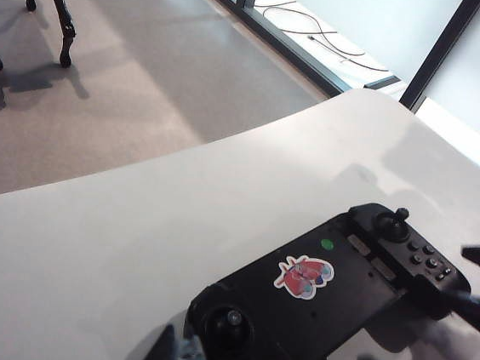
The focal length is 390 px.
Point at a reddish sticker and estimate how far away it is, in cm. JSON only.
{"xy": [305, 274], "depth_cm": 29.7}
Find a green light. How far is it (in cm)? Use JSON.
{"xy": [328, 244], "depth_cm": 32.1}
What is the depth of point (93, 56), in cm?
168.3
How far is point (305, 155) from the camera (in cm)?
43.2
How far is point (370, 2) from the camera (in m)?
1.513
